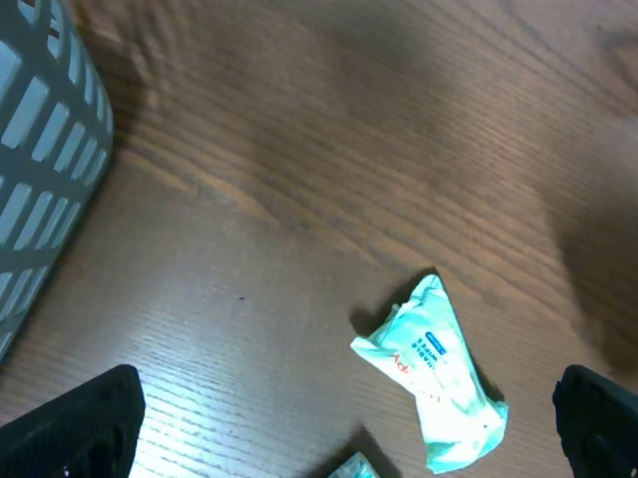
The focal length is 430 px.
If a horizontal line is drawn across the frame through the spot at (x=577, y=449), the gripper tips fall above it.
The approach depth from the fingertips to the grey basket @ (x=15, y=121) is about 6.7 cm.
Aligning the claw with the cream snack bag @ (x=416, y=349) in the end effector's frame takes 4.6 cm to the right and 11.2 cm down.
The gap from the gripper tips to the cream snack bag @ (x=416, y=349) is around 18.9 cm.
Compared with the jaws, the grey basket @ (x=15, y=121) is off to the left.
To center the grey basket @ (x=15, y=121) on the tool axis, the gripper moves 10.3 cm to the left and 4.6 cm up.
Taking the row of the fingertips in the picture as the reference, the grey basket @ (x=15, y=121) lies above it.
